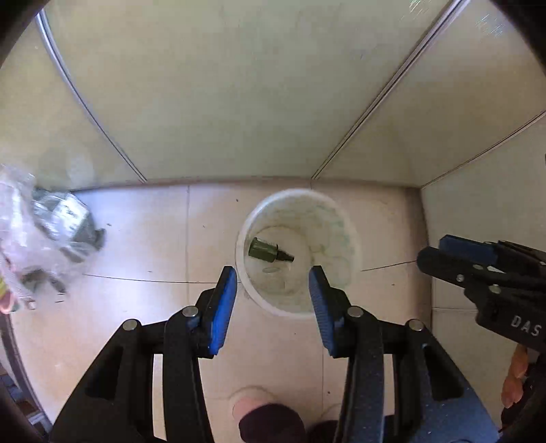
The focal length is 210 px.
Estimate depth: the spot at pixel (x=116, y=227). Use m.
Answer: It's 0.372 metres away.
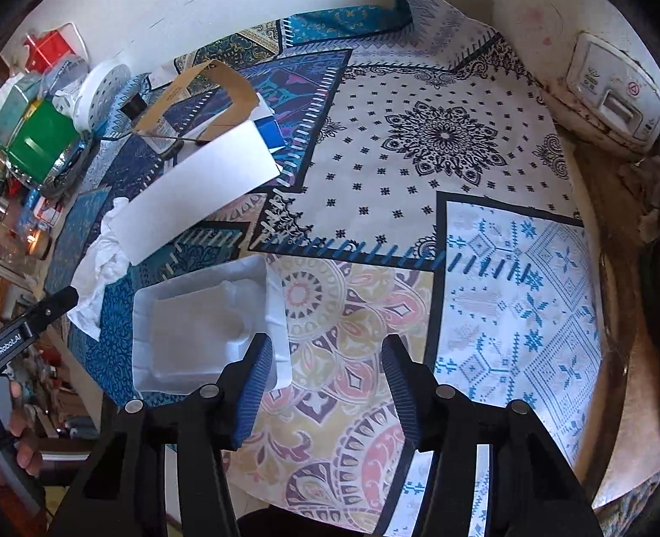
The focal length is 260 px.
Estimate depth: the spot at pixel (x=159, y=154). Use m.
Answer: It's 0.189 metres away.
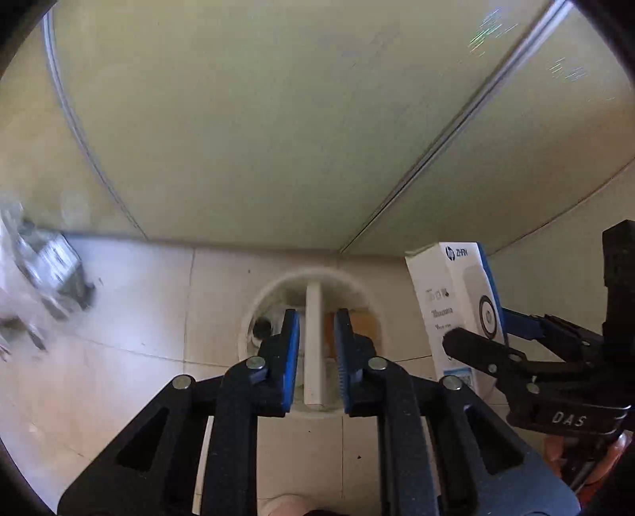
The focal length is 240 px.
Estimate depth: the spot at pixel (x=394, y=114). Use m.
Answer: It's 0.154 metres away.
